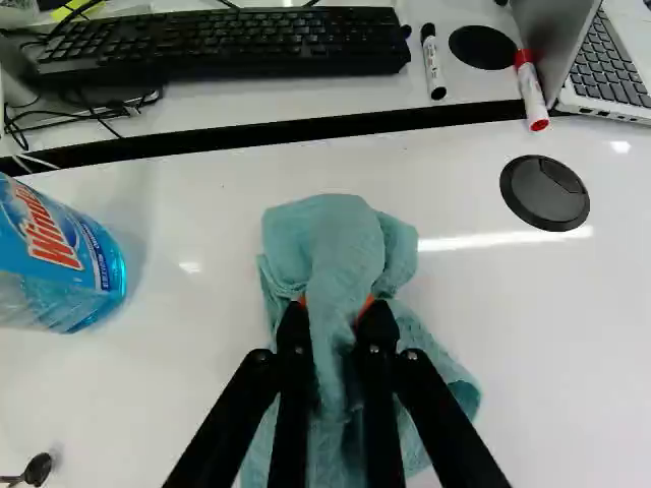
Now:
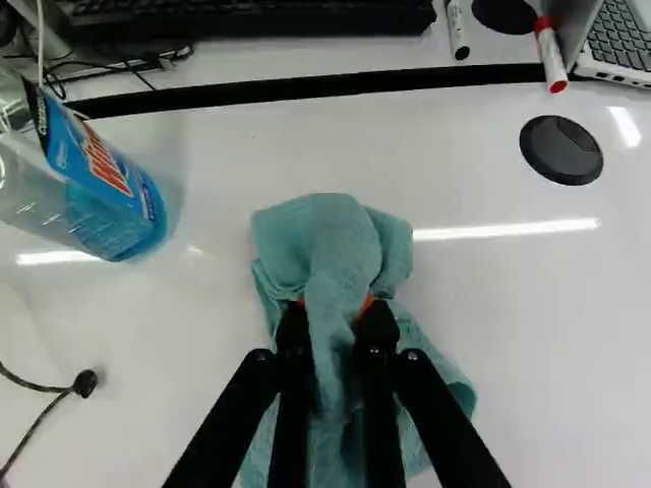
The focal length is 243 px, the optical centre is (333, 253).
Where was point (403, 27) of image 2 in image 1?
[377, 68]
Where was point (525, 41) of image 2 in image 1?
[504, 76]
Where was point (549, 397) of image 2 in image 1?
[540, 474]
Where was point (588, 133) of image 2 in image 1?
[572, 173]
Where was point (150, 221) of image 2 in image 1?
[103, 290]
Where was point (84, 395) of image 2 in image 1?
[37, 484]
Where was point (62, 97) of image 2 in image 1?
[24, 146]
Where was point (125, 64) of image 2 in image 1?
[91, 112]
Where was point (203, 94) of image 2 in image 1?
[172, 141]
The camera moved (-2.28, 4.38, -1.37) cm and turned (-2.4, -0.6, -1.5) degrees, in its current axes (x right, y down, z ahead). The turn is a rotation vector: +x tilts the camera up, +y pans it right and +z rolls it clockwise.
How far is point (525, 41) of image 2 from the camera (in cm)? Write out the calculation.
Match in image 1: (504, 76)
Lens distortion: too large to triangulate
Depth ≈ 29.5 cm
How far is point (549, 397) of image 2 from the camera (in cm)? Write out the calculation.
Match in image 1: (540, 474)
Lens distortion: too large to triangulate
Depth ≈ 18.5 cm
